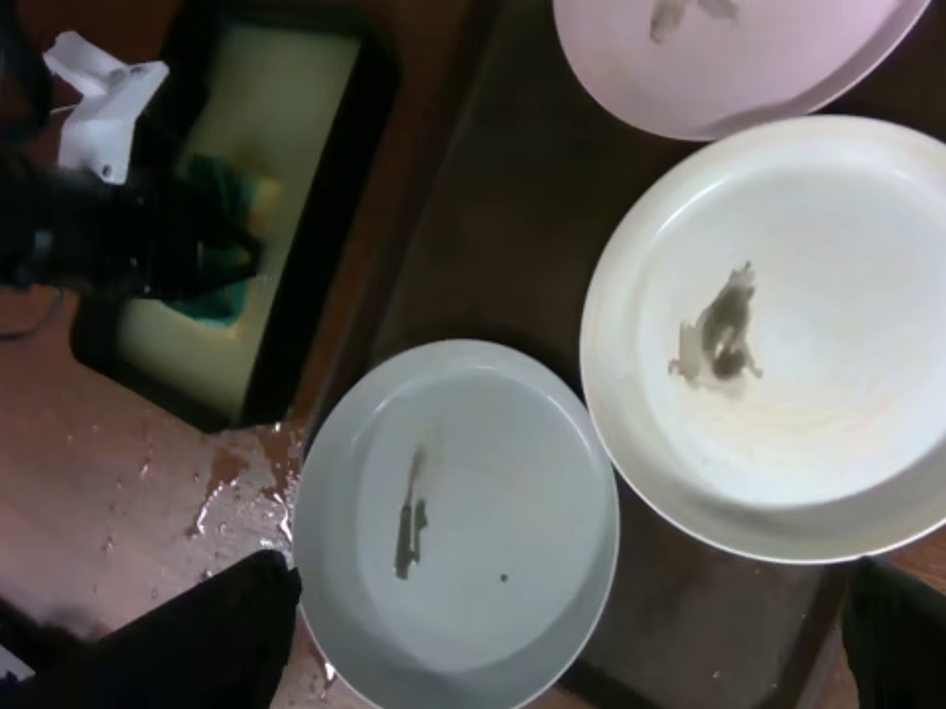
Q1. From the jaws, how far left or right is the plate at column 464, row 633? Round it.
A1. 6 centimeters left

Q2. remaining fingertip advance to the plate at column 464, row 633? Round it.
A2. 17 centimeters

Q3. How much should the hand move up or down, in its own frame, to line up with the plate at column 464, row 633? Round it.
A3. 21 centimeters down

